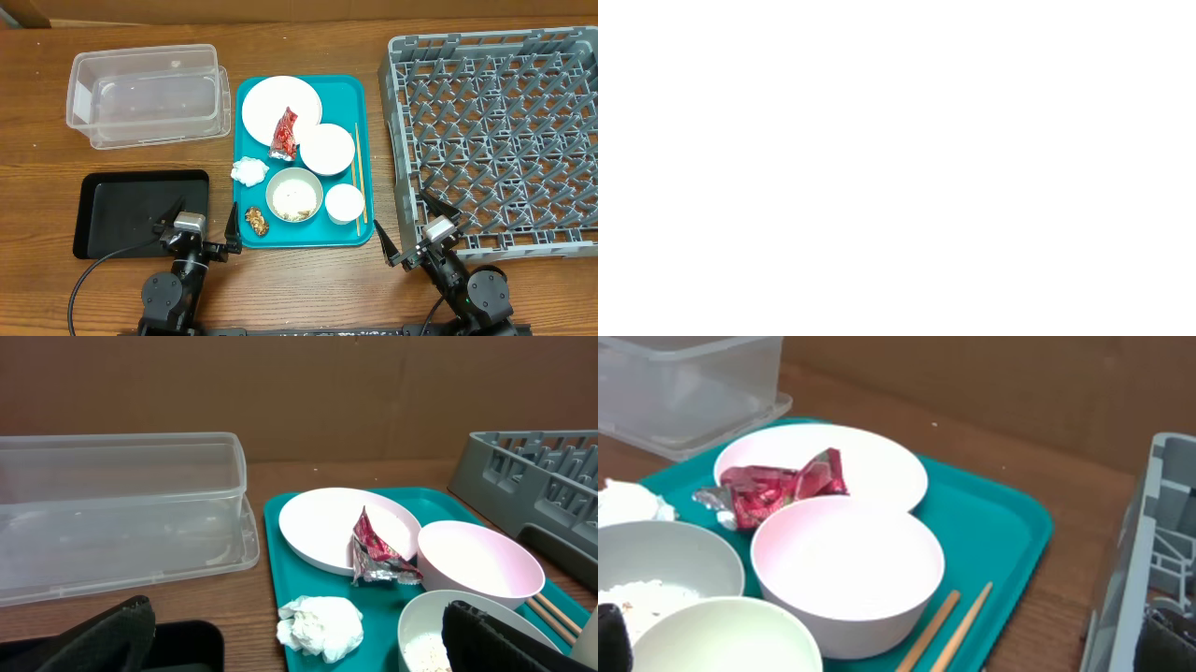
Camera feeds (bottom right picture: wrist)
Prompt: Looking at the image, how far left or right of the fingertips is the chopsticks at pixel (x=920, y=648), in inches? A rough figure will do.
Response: right 1 inch

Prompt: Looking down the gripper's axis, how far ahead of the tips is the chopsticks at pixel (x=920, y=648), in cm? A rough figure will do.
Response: 17 centimetres

